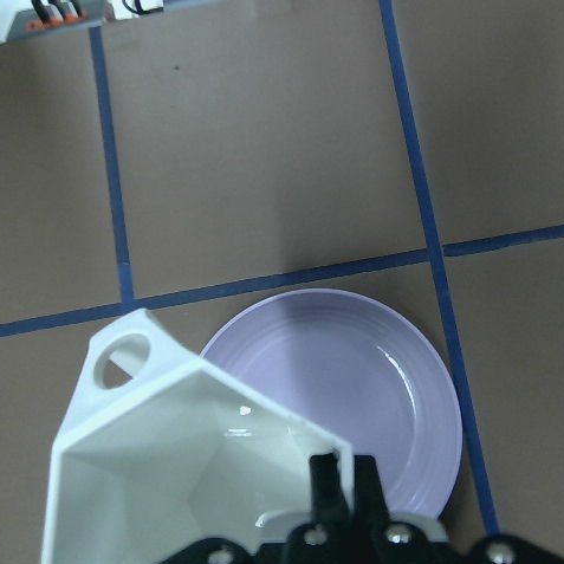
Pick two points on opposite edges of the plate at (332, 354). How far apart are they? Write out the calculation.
True size ≈ 17.9 cm
Opposite edges: (261, 302), (458, 463)
Size in pixels = √((458 - 261)² + (463 - 302)²) = 254 px
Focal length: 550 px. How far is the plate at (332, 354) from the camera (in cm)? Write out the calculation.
Depth = focal length · true size / size in pixels = 550 · 17.9 / 254 = 38.8 cm
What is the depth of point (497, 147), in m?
0.424
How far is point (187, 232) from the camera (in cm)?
42.7
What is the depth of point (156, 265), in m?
0.425
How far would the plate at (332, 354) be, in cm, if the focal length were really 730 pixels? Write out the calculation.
Depth = focal length · true size / size in pixels = 730 · 17.9 / 254 = 51.4 cm
